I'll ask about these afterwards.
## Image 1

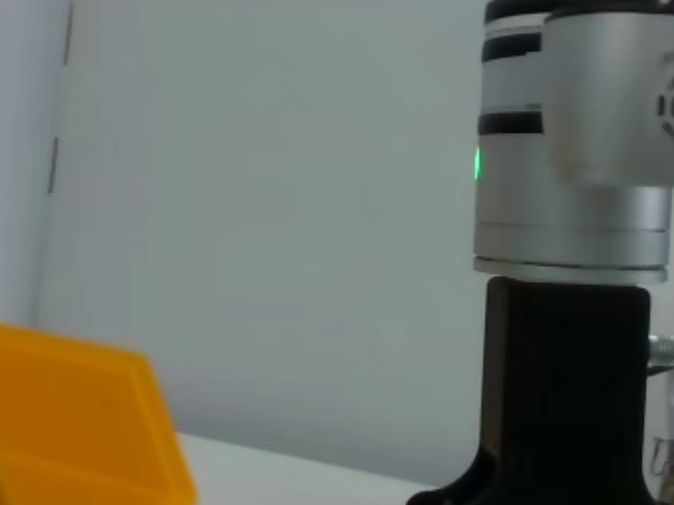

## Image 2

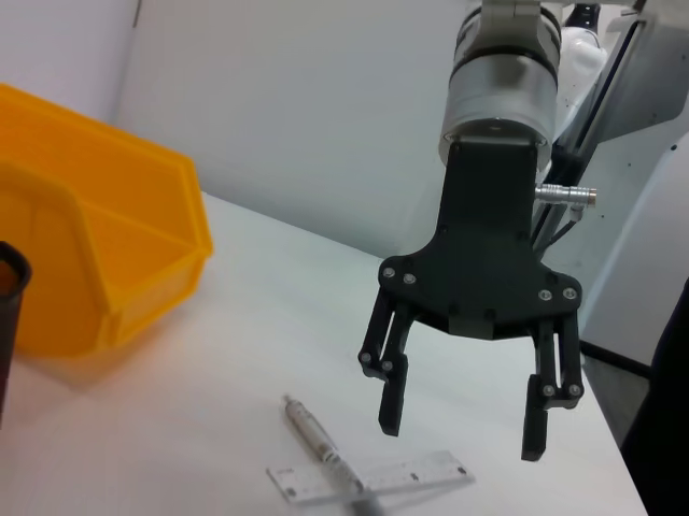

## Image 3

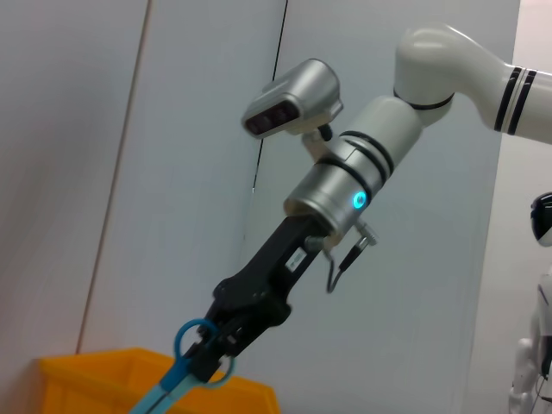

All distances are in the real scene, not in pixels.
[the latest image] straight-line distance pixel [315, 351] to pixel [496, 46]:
58.7 centimeters
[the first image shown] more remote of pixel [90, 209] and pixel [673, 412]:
pixel [673, 412]
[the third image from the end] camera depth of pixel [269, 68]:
89.6 centimeters
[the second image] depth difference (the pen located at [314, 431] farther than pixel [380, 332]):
9.7 centimeters
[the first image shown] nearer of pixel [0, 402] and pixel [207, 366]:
pixel [0, 402]
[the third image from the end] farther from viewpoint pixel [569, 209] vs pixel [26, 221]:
pixel [26, 221]
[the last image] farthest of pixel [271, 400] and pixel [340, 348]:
pixel [340, 348]
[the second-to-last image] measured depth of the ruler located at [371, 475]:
39.6 centimeters
